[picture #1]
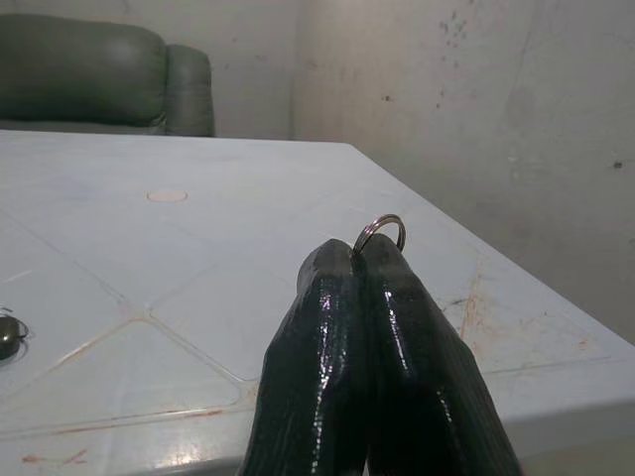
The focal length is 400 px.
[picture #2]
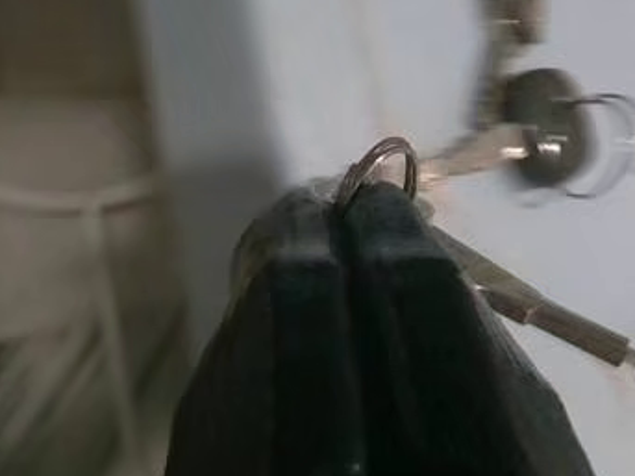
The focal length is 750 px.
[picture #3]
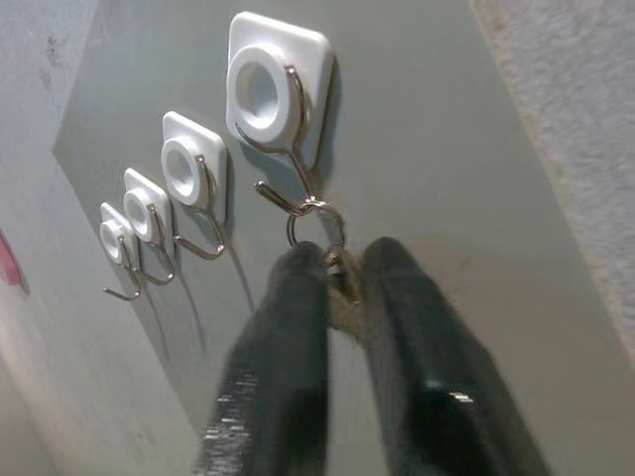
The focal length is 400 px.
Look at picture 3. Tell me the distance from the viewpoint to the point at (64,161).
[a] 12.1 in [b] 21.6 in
[a]
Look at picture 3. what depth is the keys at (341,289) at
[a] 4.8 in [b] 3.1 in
[a]
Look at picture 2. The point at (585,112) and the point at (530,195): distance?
1.2 in.
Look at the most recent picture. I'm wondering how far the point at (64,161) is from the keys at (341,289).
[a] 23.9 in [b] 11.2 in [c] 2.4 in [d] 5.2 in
[b]
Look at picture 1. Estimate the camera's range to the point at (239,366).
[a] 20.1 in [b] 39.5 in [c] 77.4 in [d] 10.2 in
[d]
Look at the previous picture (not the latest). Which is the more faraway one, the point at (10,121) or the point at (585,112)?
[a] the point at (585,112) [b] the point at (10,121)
[b]
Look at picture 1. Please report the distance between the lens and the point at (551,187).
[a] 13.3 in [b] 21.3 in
[b]
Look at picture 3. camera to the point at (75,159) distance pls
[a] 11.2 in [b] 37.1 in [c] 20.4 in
[a]
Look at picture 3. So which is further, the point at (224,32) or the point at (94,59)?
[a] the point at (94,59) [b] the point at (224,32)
[a]
